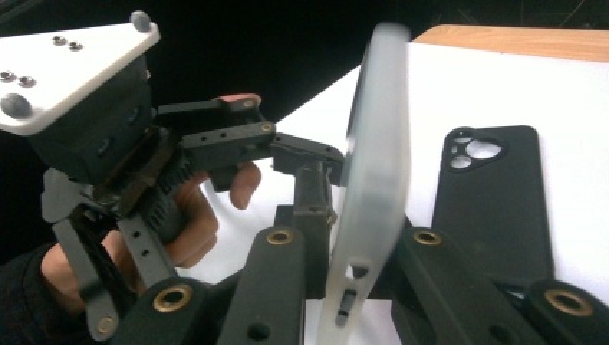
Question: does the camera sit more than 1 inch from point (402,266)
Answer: yes

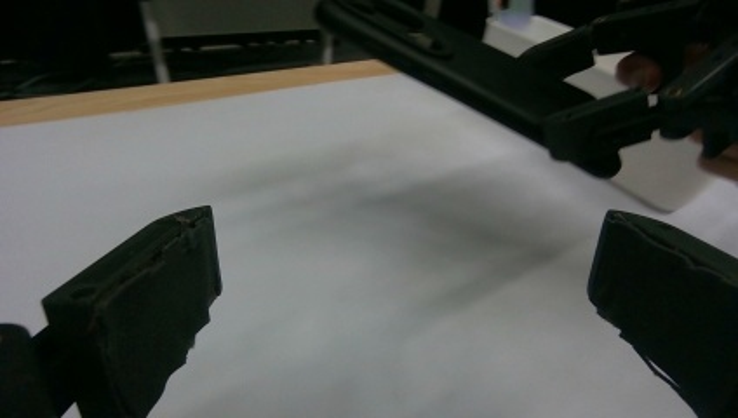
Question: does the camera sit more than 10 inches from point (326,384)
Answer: no

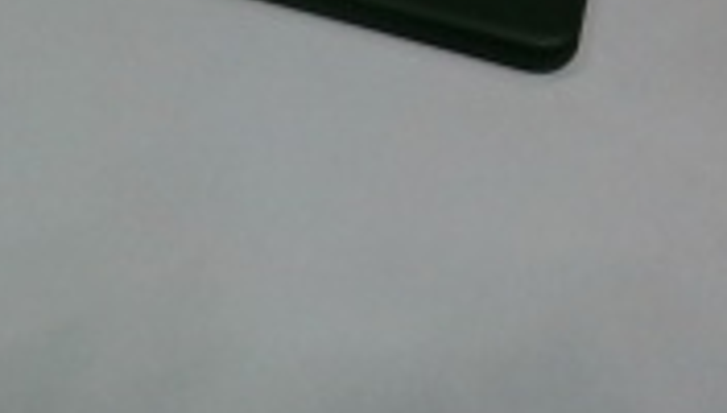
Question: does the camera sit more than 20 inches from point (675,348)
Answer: no

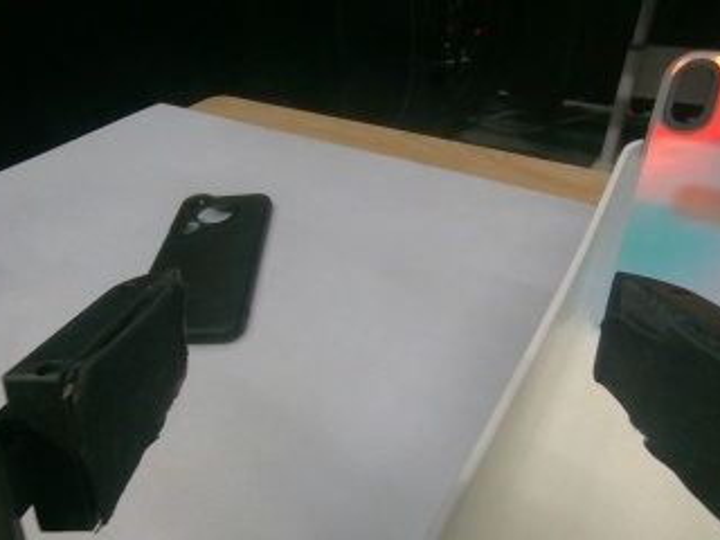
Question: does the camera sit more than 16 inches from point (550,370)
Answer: no

